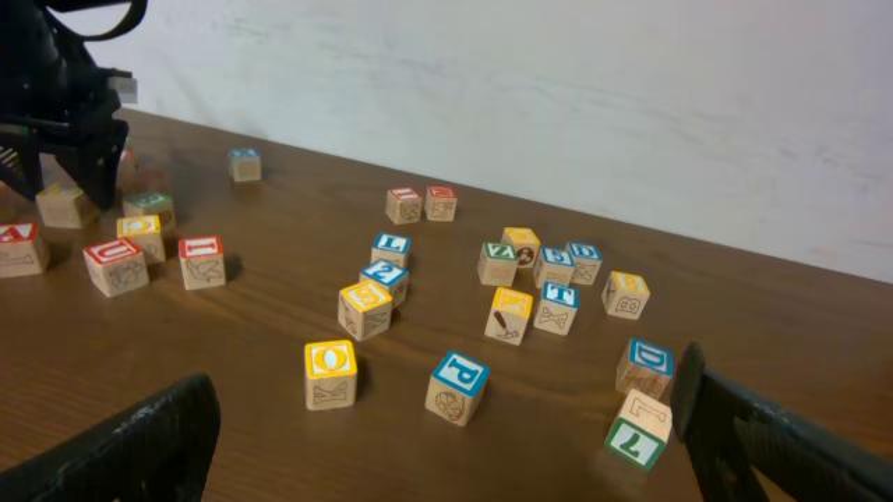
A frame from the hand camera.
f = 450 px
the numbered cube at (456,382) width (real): 3.3 cm
